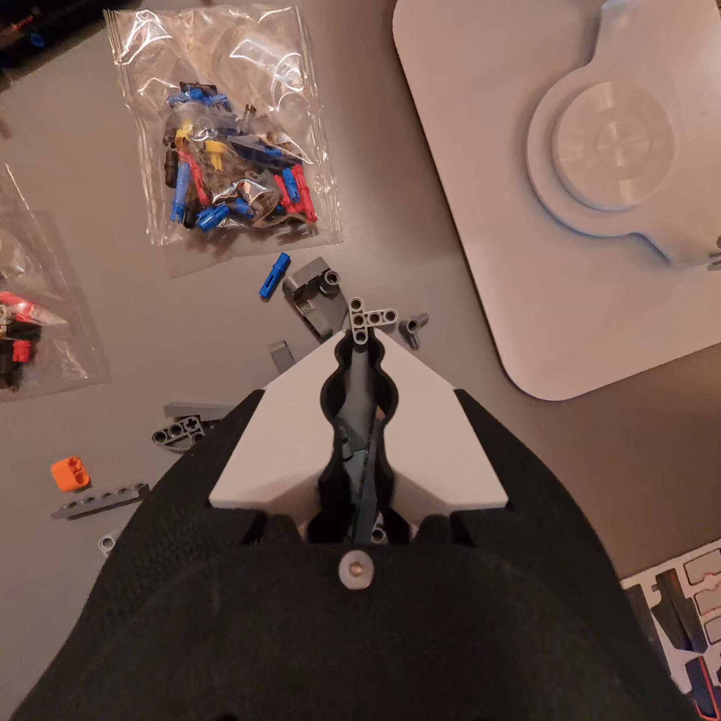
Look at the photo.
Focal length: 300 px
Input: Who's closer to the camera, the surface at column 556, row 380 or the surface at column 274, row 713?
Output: the surface at column 274, row 713
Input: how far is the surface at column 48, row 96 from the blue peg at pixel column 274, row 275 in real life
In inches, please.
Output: 5.4 inches
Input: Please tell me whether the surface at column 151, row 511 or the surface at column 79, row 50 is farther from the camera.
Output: the surface at column 79, row 50
